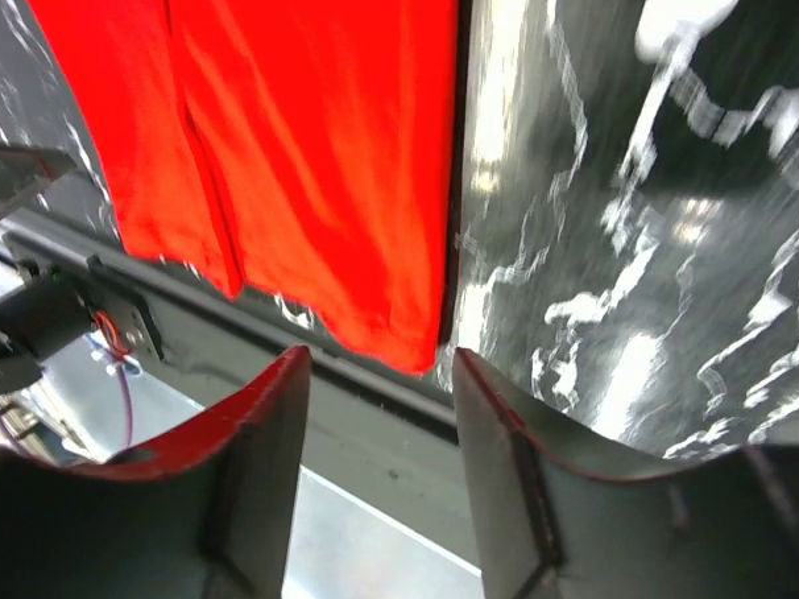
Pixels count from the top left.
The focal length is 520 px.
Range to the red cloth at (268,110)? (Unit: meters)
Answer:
0.214 m.
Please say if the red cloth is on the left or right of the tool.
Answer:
Left.
